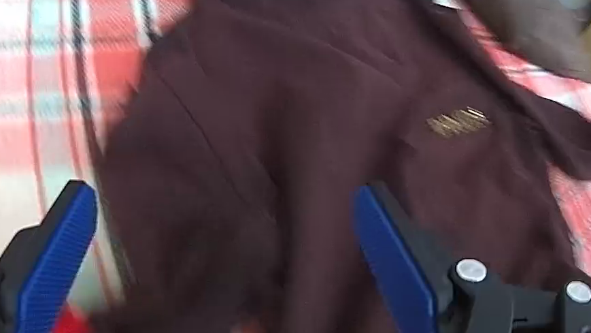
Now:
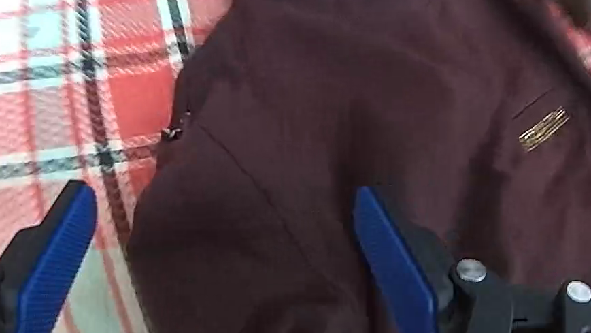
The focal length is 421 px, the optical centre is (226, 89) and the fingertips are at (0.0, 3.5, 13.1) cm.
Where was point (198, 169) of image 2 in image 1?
[156, 113]
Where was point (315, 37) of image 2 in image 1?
[256, 33]
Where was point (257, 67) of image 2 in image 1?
[208, 52]
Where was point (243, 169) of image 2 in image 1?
[190, 119]
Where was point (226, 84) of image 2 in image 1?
[184, 62]
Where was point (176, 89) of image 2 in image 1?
[144, 64]
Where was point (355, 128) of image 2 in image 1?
[284, 102]
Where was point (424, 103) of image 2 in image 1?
[344, 90]
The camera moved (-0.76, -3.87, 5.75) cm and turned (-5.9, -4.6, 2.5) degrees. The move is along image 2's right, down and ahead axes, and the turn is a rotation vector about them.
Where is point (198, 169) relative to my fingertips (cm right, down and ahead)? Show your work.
Same point in image 1: (156, 113)
Lens distortion: small
Corrected for the turn = (156, 113) rotated by (5.9, 4.6, -2.5) degrees = (191, 72)
Parallax in y = 72 - 169 = -97 px
Pixels from centre = 72 - 89 = -17 px
Depth = (focal length * move down - pixels from centre * move ahead) / parallax = (421 * (-3.87) - (-17) * 5.75) / (-97) = (-1629.27 - (-97.75)) / (-97) = -1531.52 / (-97) = 15.8 cm
Right of the camera = (x - centre x) * depth / focal length = (198 - 226) * 15.8 / 421 = -1.1 cm
Down from the camera = (y - centre y) * depth / focal length = (169 - 89) * 15.8 / 421 = 3.0 cm
Offset = (right, down, depth) - fingertips = (-1.1, 3.0, 15.8) - (0.0, 3.5, 13.1) = (-1.1, -0.5, 2.7) cm
Between the fingers? no
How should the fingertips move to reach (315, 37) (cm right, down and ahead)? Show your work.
Same point in image 1: (256, 33)
Lens distortion: small
Corrected for the turn = (256, 33) rotated by (5.9, 4.6, -2.5) degrees = (288, -15)
Parallax in y = -15 - 37 = -52 px
Pixels from centre = -15 - 89 = -104 px
Depth = (focal length * move down - pixels from centre * move ahead) / parallax = (421 * (-3.87) - (-104) * 5.75) / (-52) = (-1629.27 - (-598)) / (-52) = -1031.27 / (-52) = 19.8 cm
Right of the camera = (x - centre x) * depth / focal length = (315 - 226) * 19.8 / 421 = 4.2 cm
Down from the camera = (y - centre y) * depth / focal length = (37 - 89) * 19.8 / 421 = -2.4 cm
Offset = (right, down, depth) - fingertips = (4.2, -2.4, 19.8) - (0.0, 3.5, 13.1) = (4.2, -5.9, 6.7) cm
Between the fingers? no
